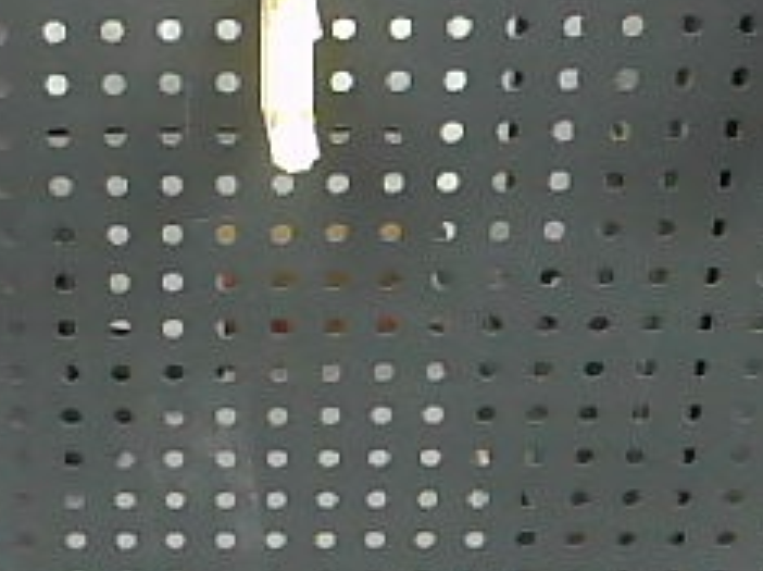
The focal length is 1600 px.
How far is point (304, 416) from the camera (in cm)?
48.8
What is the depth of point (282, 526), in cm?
50.7
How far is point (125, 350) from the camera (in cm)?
47.9
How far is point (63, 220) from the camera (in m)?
0.460
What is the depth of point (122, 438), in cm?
49.2
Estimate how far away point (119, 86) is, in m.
0.443
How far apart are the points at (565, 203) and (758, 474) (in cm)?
11.8
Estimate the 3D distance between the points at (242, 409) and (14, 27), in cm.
13.7
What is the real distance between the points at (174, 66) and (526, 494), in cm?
17.8
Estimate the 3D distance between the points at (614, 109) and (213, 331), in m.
0.132
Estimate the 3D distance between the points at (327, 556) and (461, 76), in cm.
16.7
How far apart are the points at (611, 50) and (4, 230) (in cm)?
17.7
